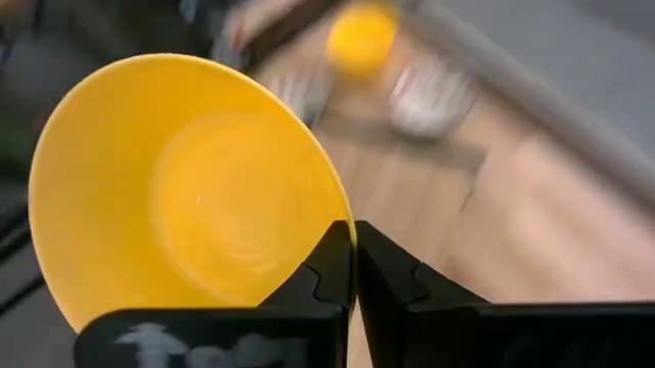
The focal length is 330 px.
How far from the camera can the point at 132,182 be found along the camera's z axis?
5.83 inches

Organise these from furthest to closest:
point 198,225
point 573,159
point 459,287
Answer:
point 573,159 > point 198,225 > point 459,287

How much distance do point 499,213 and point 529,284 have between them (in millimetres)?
98

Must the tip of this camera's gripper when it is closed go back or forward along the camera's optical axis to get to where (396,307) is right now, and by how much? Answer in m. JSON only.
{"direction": "back", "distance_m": 0.046}

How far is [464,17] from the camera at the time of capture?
0.606 metres

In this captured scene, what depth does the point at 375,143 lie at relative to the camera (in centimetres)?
38.5

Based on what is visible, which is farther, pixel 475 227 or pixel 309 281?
pixel 475 227

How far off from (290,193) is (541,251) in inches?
16.58

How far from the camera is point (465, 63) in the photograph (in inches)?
21.83

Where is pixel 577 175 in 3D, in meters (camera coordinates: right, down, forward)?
(0.341, -0.011, 0.450)

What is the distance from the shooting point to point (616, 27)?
1.728ft

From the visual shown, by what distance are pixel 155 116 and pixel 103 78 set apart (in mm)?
24

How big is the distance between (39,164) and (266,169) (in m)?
0.083

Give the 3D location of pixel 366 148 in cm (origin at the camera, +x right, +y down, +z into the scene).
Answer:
(4.6, -4.0, 38.5)

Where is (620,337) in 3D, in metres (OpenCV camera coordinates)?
(0.031, 0.016, 0.035)

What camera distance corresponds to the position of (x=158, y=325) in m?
0.034

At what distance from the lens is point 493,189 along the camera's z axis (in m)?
0.474

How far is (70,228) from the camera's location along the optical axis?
0.135 metres

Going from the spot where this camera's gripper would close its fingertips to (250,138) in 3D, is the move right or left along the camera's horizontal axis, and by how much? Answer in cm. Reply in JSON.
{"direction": "left", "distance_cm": 4.3}

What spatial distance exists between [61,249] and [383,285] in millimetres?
133

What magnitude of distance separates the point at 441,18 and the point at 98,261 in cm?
63.6

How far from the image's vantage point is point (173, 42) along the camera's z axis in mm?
564

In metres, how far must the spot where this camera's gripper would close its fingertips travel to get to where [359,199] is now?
0.260

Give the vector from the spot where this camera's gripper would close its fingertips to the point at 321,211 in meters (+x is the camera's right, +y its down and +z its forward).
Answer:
(-0.013, -0.007, 0.026)

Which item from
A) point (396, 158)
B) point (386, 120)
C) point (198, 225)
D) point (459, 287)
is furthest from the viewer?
point (386, 120)

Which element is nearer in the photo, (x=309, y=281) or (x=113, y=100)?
(x=309, y=281)

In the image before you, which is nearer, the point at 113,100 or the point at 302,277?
the point at 302,277
